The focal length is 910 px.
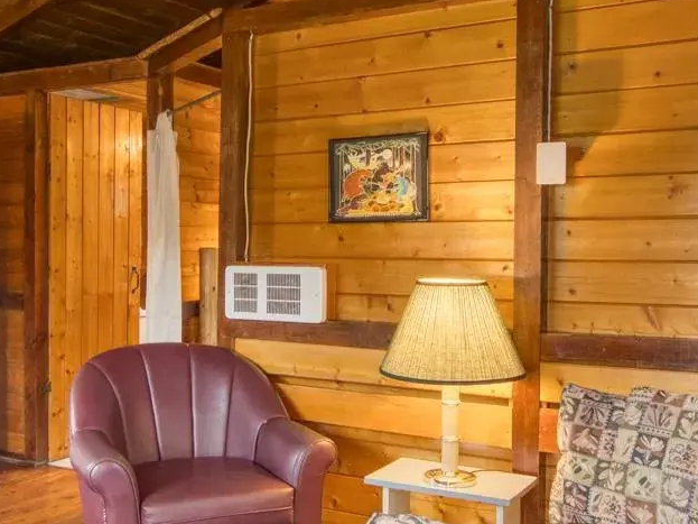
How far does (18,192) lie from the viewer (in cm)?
528

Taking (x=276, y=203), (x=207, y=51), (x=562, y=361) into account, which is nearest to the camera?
(x=562, y=361)

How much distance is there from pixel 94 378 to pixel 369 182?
1.33 meters

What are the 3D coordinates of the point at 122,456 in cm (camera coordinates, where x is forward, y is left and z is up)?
(296, 75, -64)

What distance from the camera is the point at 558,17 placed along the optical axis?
335 cm

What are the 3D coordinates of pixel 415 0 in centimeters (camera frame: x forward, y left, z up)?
(353, -25, 101)

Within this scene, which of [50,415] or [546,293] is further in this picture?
[50,415]

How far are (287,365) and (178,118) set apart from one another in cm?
240

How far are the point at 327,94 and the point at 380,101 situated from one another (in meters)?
0.25

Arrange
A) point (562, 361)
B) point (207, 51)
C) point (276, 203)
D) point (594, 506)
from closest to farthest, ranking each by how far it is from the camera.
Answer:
point (594, 506)
point (562, 361)
point (276, 203)
point (207, 51)

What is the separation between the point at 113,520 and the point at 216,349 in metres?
0.97

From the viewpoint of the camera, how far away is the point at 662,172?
3.18 meters

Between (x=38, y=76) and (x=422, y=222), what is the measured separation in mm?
2772

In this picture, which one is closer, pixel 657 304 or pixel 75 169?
pixel 657 304

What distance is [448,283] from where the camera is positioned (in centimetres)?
299

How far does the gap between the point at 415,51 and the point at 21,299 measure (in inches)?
115

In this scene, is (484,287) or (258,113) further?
(258,113)

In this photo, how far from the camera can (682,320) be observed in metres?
3.16

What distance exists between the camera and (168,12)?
5311 mm

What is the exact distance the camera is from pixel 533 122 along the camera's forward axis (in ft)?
10.8

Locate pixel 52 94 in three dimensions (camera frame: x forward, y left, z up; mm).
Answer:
(5223, 1757, 987)

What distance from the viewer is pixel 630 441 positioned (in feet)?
9.11

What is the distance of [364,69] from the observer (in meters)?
3.75
